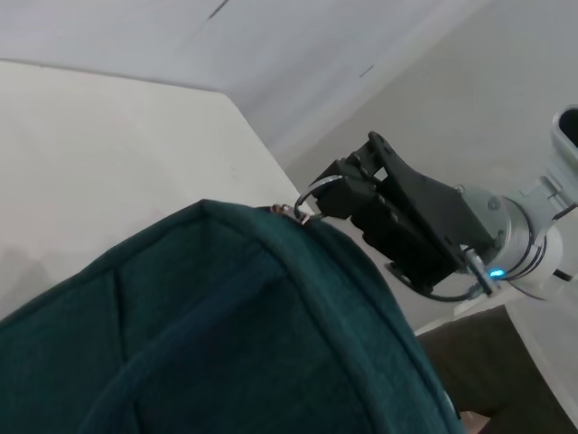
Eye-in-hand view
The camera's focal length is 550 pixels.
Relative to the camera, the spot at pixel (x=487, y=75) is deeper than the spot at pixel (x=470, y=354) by 492 millimeters.
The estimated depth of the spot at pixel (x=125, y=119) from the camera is 566 millimeters.
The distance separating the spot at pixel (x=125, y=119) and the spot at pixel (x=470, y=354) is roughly 777 millimeters.
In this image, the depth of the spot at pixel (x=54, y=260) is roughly 379 millimeters.
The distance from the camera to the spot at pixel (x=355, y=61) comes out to 1159 millimeters.
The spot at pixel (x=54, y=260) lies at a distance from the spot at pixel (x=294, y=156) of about 1377 millimeters.
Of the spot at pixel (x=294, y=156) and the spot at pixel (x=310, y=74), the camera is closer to the spot at pixel (x=310, y=74).
